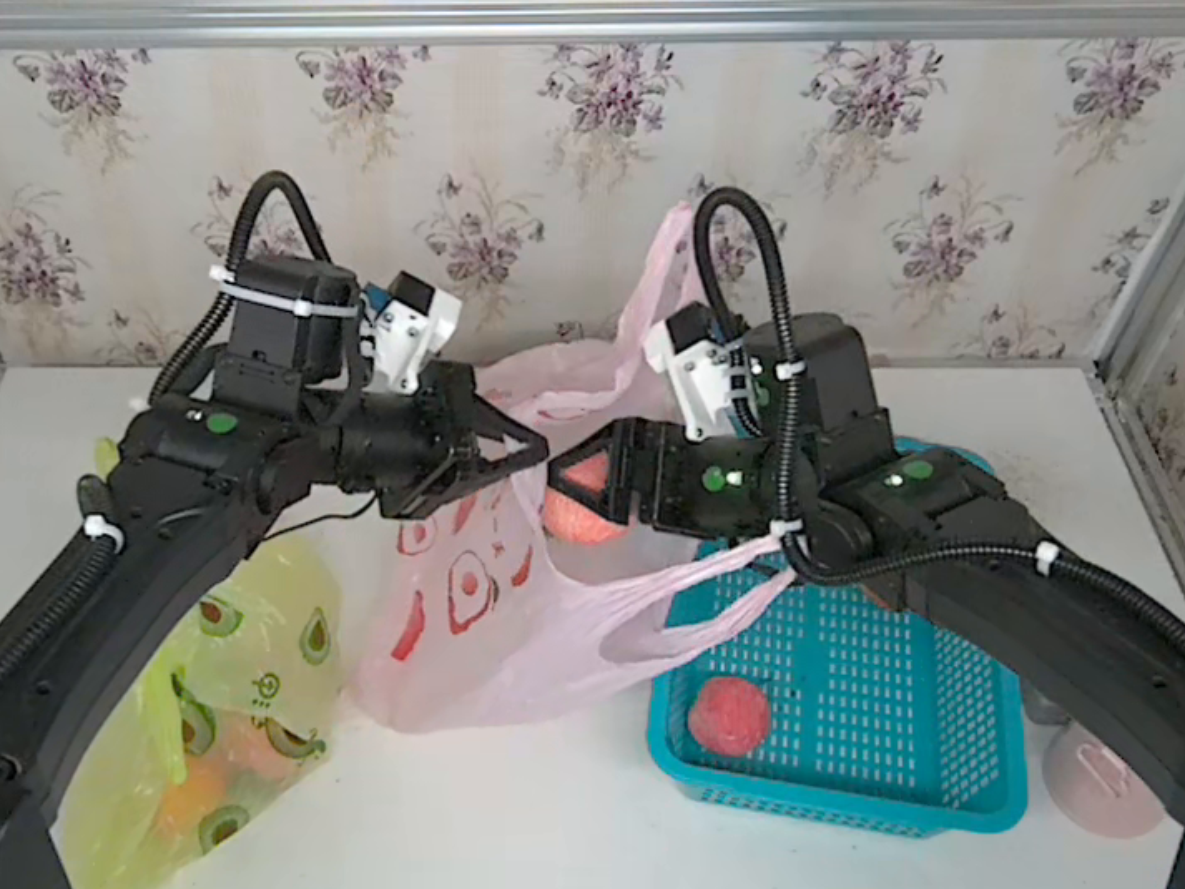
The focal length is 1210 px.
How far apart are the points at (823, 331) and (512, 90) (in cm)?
48.6
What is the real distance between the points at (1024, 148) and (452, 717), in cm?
73.7
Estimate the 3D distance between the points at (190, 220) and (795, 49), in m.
0.563
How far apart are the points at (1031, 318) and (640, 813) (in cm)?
68.3
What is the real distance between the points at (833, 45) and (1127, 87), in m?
0.261
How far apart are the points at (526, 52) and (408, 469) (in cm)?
48.0
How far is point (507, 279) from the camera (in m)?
1.186
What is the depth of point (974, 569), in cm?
57.8
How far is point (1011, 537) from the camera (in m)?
0.591
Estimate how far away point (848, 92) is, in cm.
105.7
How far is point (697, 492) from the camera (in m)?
0.740
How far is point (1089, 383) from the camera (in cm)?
123.7
